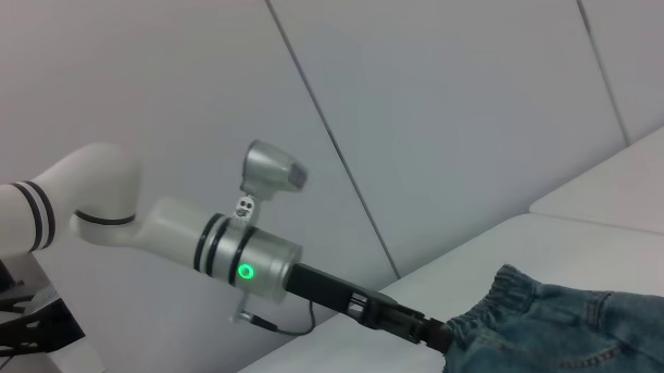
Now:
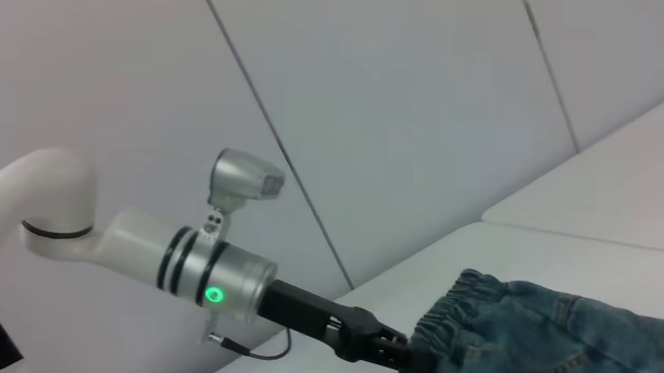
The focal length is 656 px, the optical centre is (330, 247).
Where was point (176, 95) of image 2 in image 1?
[233, 88]
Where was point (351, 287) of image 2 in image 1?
[398, 277]
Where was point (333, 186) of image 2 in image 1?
[381, 178]
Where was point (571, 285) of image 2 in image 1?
[619, 277]
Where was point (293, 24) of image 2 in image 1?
[347, 19]
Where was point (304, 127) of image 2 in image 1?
[355, 120]
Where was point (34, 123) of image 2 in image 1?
[101, 115]
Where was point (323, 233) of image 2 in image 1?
[371, 223]
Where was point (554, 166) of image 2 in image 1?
[603, 161]
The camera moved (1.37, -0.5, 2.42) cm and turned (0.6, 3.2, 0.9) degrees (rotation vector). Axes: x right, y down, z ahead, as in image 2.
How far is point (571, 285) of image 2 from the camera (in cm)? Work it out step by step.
Match in image 1: (619, 277)
Lens distortion: small
Corrected for the turn = (619, 277) rotated by (-0.6, -3.2, -0.9) degrees = (577, 279)
Disparity in x = 577 - 571 = 6 px, too small to triangulate
Depth ≈ 61.7 cm
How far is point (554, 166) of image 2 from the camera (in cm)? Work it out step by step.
Match in image 1: (603, 161)
Lens distortion: small
Corrected for the turn = (603, 161) rotated by (-0.6, -3.2, -0.9) degrees = (559, 166)
Disparity in x = 559 - 554 = 5 px, too small to triangulate
Depth ≈ 94.1 cm
